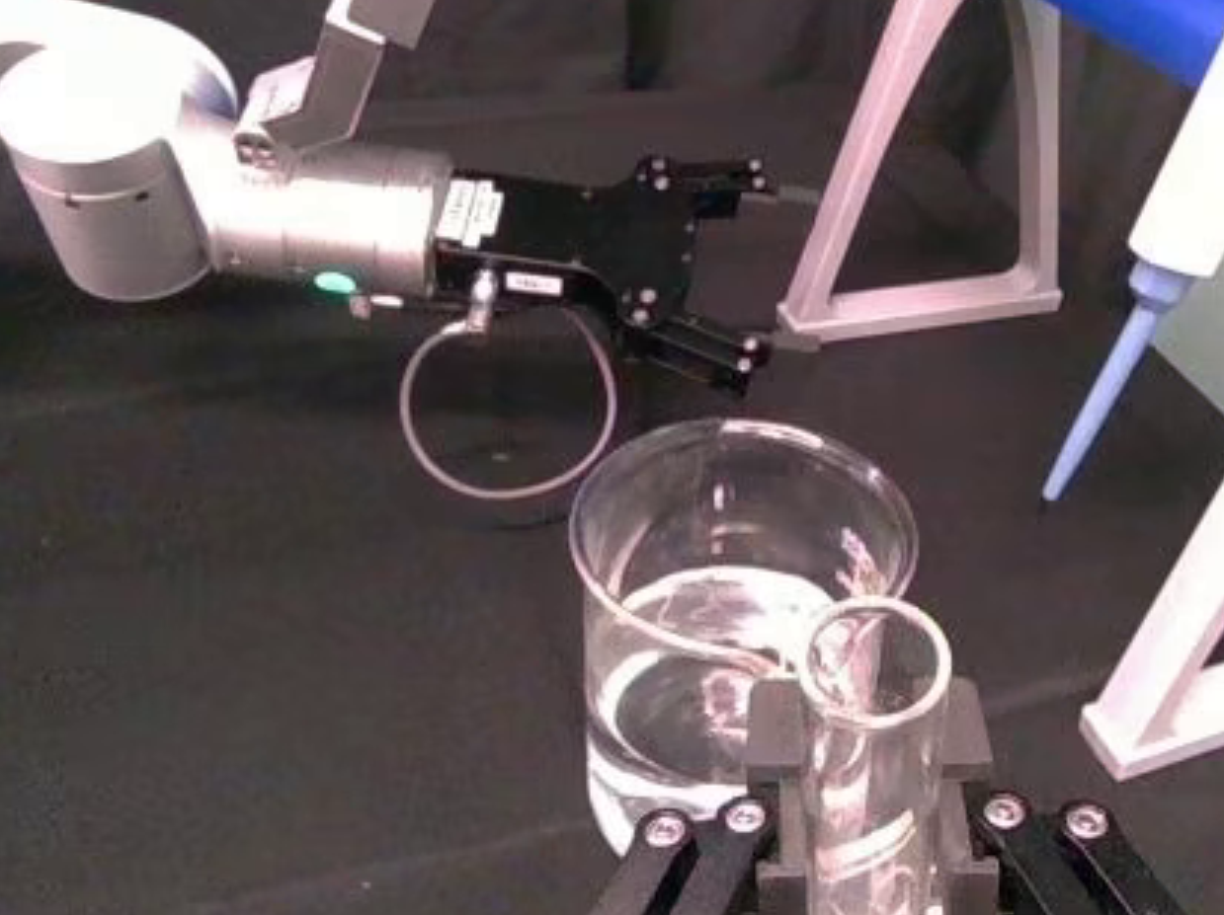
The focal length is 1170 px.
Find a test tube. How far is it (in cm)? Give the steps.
Pixel: (878, 661)
Opposite edges: (804, 775), (940, 775)
Size in the image = 940 - 804 = 136 px
Physical size: about 1.6 cm
Depth = focal length * physical size / size in the image = 1170 * 1.6 / 136 = 13.8 cm
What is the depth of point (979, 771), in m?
0.14
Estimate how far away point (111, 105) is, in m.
0.40
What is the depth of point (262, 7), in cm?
79.9
